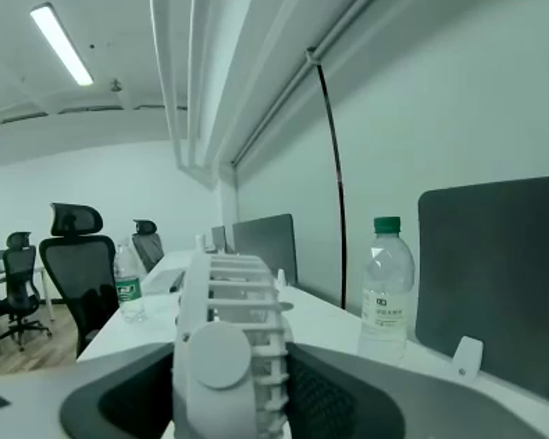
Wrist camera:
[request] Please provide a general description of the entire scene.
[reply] The photo shows a bright room with pale walls, exposed white pipes and a ceiling light. Plastic bottles and dark upright panels are on or along a white desk, and black office chairs stand to the left. A white and black device occupies the lower foreground.
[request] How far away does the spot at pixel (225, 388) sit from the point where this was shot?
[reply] About 5.6 cm
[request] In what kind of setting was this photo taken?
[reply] An indoor office
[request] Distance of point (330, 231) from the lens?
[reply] About 97.5 cm
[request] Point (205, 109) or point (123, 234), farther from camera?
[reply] Point (123, 234)
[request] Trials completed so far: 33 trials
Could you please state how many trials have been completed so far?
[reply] A total of 33 trials have been completed so far.
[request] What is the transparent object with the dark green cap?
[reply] A plastic bottle
